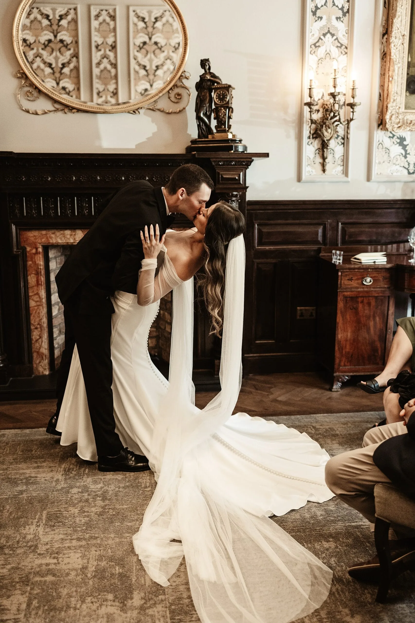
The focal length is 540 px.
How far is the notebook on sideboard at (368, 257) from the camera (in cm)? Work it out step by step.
Endpoints: (350, 258), (386, 258)
Physical size: about 28.6 cm
Apparent size = 386 - 350 = 36 px
Depth = focal length * physical size / apparent size = 540 * 28.6 / 36 = 429.0 cm
